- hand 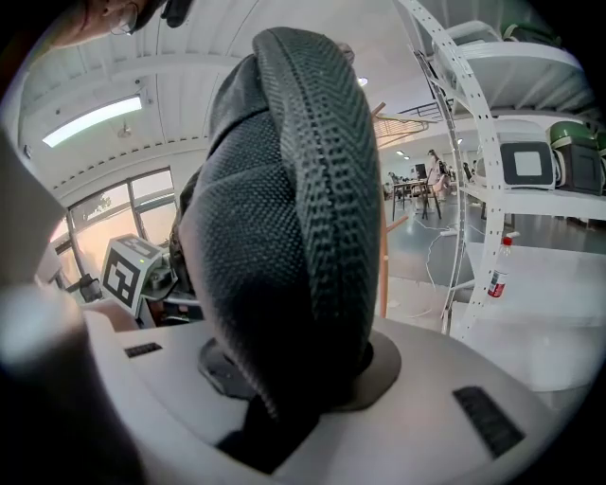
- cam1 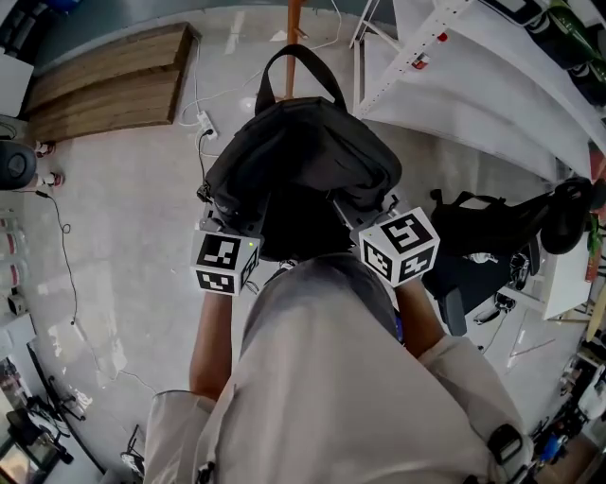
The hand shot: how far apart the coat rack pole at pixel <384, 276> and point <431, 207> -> About 3552 mm.
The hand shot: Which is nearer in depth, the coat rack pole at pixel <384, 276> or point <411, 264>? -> The coat rack pole at pixel <384, 276>.
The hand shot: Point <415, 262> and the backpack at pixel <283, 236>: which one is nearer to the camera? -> The backpack at pixel <283, 236>.
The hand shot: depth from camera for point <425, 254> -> About 1266 mm.
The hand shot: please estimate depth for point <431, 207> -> About 2661 mm.
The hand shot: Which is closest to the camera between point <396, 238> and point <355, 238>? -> Point <355, 238>.
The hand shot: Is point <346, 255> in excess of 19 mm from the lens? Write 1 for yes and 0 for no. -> 1
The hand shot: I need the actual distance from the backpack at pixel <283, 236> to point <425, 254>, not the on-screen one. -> About 1821 mm.
